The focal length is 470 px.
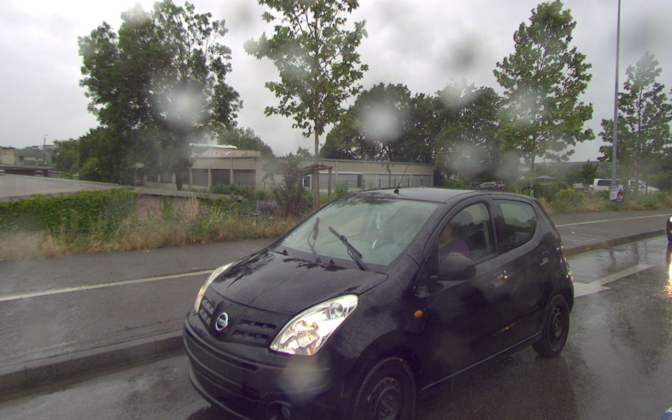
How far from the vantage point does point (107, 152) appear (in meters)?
32.1

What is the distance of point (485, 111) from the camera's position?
6352cm

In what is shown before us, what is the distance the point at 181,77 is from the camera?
3659 centimetres

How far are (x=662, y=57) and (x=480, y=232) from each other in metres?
29.8

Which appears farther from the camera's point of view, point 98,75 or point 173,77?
point 173,77

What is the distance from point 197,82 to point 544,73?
23.6m

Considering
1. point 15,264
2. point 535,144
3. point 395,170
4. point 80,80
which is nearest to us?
point 15,264

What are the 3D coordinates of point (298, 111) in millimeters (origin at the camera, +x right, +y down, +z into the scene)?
(-979, -2477, 12116)

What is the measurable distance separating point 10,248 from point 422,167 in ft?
201

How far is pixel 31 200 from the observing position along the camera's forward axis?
1651 centimetres

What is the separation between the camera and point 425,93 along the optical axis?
75.5m

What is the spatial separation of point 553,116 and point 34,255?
18.8 m

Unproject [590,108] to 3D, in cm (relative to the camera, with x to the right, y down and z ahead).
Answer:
(1054, -408, 2007)

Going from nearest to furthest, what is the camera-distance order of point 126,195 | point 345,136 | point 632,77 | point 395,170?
point 126,195 → point 632,77 → point 395,170 → point 345,136

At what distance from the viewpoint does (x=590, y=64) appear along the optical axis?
767 inches

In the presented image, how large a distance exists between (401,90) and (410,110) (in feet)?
13.9

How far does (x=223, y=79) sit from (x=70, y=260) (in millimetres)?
32363

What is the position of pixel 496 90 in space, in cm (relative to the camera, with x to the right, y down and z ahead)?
(2203, -1596, 6572)

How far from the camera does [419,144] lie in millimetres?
71490

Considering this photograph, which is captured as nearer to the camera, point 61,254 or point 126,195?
point 61,254

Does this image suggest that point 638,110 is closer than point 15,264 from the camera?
No

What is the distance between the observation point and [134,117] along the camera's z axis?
103ft

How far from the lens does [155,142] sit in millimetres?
37236
